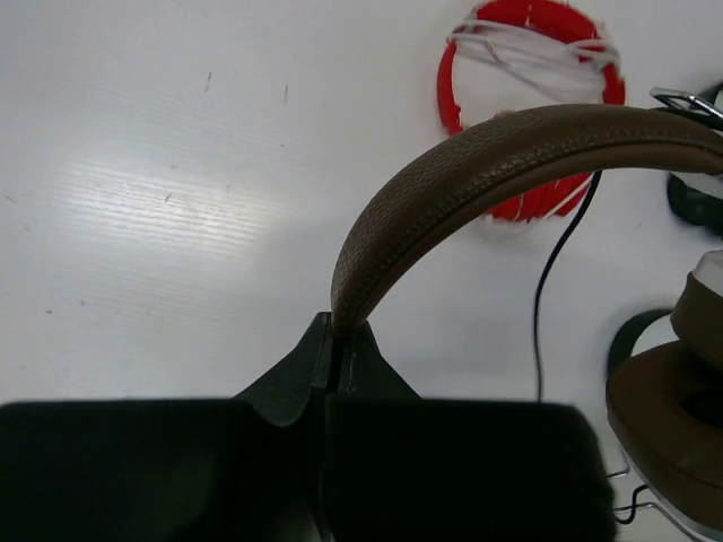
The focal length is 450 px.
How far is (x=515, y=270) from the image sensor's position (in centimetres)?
43.3

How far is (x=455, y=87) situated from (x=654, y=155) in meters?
0.335

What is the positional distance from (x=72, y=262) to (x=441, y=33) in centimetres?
37.4

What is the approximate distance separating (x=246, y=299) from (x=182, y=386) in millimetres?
93

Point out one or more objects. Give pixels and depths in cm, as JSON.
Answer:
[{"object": "brown headband", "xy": [487, 169], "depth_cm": 10.3}]

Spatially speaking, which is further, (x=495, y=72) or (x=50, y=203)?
(x=495, y=72)

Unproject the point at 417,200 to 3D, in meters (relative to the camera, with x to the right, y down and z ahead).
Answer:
(0.014, -0.018, 0.108)

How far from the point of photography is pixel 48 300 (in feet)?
1.166

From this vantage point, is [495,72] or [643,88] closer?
[495,72]

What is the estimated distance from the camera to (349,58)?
38.7cm

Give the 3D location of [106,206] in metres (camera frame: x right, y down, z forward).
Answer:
(-0.207, -0.056, 0.358)

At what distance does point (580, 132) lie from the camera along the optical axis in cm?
10.2

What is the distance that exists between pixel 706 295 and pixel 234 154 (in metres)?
0.336

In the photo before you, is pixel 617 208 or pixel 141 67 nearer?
pixel 141 67

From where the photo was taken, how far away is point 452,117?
37.3cm

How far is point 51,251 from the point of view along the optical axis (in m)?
0.353

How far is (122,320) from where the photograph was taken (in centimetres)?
36.7

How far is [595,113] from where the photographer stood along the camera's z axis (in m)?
0.106
